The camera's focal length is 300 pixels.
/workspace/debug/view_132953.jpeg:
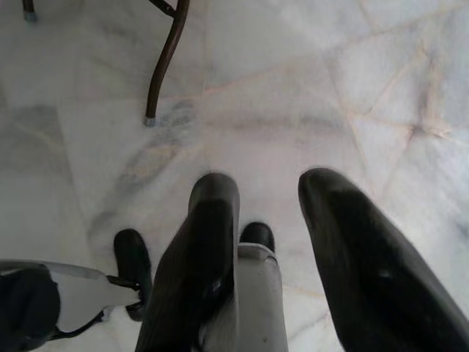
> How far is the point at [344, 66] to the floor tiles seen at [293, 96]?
In the real scene, the point at [344, 66] and the floor tiles seen at [293, 96] are separated by 5 inches, point to point.
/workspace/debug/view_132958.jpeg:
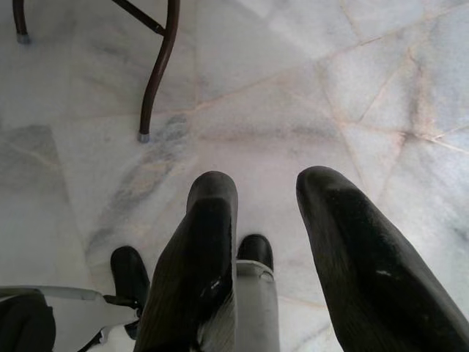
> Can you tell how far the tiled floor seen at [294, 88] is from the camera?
The range from the camera to the tiled floor seen at [294, 88] is 25 inches.
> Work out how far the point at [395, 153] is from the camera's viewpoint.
The camera's distance to the point at [395, 153] comes out to 24 inches.
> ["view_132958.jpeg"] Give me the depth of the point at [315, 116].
The camera's distance to the point at [315, 116] comes out to 25 inches.
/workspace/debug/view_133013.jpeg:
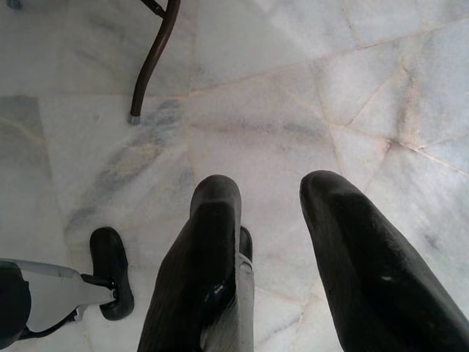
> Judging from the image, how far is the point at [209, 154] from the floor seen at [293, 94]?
Taking depth into account, the point at [209, 154] and the floor seen at [293, 94] are 9 inches apart.
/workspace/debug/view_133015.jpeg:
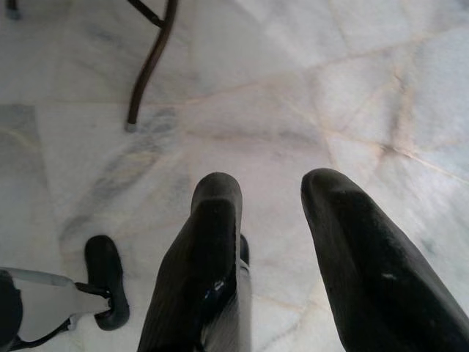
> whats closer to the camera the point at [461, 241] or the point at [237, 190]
Of the two, the point at [461, 241] and the point at [237, 190], the one nearest the camera is the point at [237, 190].
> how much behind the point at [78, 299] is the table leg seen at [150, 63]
Along the optical axis, the table leg seen at [150, 63] is offset behind the point at [78, 299] by 4 inches.
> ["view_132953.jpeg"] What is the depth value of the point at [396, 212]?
The point at [396, 212] appears at a camera distance of 23 inches.
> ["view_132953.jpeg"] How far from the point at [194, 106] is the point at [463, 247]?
distance from the point at [463, 247] to the point at [194, 106] is roughly 24 inches
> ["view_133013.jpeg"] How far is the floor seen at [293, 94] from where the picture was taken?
The z-distance from the camera to the floor seen at [293, 94] is 25 inches.
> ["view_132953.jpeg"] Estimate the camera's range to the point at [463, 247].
The camera is separated from the point at [463, 247] by 23 inches.
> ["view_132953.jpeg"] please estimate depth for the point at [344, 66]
Seen from the camera, the point at [344, 66] lies at a depth of 24 inches.
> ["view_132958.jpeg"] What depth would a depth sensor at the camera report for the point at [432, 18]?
The point at [432, 18] lies at roughly 25 inches from the camera.
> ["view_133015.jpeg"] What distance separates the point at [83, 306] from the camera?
The point at [83, 306] is at a depth of 19 inches.
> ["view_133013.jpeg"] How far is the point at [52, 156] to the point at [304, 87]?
distance from the point at [52, 156] to the point at [304, 87] is roughly 23 inches
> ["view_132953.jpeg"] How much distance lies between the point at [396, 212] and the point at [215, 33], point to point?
From the point at [396, 212] to the point at [215, 33] it is 21 inches.
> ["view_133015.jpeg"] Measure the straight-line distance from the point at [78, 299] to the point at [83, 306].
The point at [78, 299] and the point at [83, 306] sit about 1 inch from each other.
